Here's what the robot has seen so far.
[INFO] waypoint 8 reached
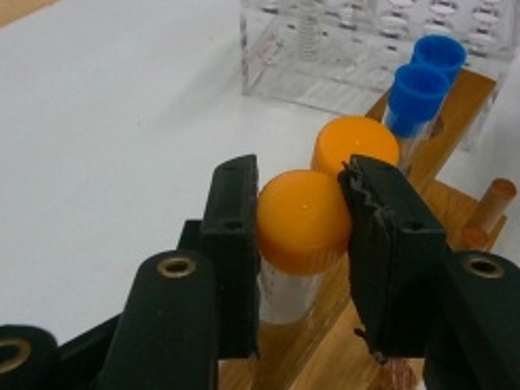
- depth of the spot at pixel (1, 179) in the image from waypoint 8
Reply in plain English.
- The camera sees the spot at pixel (1, 179) in the image from waypoint 8 at a depth of 27.4 cm.
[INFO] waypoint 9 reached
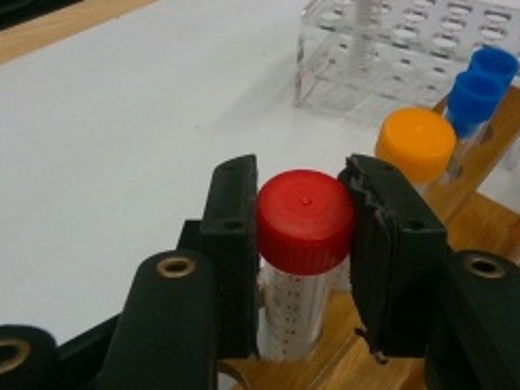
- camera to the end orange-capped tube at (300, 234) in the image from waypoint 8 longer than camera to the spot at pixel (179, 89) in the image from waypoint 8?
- no
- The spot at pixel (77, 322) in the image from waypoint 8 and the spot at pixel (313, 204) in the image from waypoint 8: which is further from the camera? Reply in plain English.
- For the spot at pixel (77, 322) in the image from waypoint 8 versus the spot at pixel (313, 204) in the image from waypoint 8, the deeper object is the spot at pixel (77, 322) in the image from waypoint 8.
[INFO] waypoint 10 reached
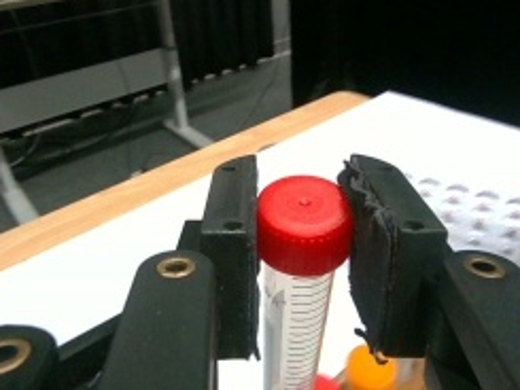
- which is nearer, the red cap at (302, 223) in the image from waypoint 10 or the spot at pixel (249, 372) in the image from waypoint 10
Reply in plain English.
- Between the red cap at (302, 223) in the image from waypoint 10 and the spot at pixel (249, 372) in the image from waypoint 10, the one more in the foreground is the red cap at (302, 223) in the image from waypoint 10.
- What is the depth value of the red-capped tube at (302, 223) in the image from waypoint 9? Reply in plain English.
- The image puts the red-capped tube at (302, 223) in the image from waypoint 9 at a depth of 8.9 cm.
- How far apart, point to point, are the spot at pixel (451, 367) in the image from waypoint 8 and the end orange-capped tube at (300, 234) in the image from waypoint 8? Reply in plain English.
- The 3D distance between the spot at pixel (451, 367) in the image from waypoint 8 and the end orange-capped tube at (300, 234) in the image from waypoint 8 comes to 3.3 cm.
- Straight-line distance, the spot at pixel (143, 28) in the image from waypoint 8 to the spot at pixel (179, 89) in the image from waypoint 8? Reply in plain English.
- The Euclidean distance from the spot at pixel (143, 28) in the image from waypoint 8 to the spot at pixel (179, 89) in the image from waypoint 8 measures 9.1 cm.
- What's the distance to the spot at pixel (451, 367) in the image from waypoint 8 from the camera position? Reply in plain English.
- The distance from the camera to the spot at pixel (451, 367) in the image from waypoint 8 is 6.9 cm.
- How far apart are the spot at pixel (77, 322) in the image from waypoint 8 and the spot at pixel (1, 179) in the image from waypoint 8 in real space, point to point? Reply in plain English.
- The direct distance between the spot at pixel (77, 322) in the image from waypoint 8 and the spot at pixel (1, 179) in the image from waypoint 8 works out to 11.4 cm.
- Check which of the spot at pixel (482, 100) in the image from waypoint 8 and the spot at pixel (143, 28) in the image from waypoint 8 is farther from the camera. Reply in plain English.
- For the spot at pixel (482, 100) in the image from waypoint 8 versus the spot at pixel (143, 28) in the image from waypoint 8, the deeper object is the spot at pixel (143, 28) in the image from waypoint 8.
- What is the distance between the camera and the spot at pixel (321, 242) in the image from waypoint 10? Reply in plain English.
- The spot at pixel (321, 242) in the image from waypoint 10 has a depth from the camera of 9.1 cm.
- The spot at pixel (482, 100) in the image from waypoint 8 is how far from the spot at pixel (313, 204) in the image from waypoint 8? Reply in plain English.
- A straight line from the spot at pixel (313, 204) in the image from waypoint 8 to the spot at pixel (482, 100) in the image from waypoint 8 would be 13.3 cm long.
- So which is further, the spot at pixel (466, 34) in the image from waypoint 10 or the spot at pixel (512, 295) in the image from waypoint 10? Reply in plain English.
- When the spot at pixel (466, 34) in the image from waypoint 10 and the spot at pixel (512, 295) in the image from waypoint 10 are compared by camera distance, the farther is the spot at pixel (466, 34) in the image from waypoint 10.
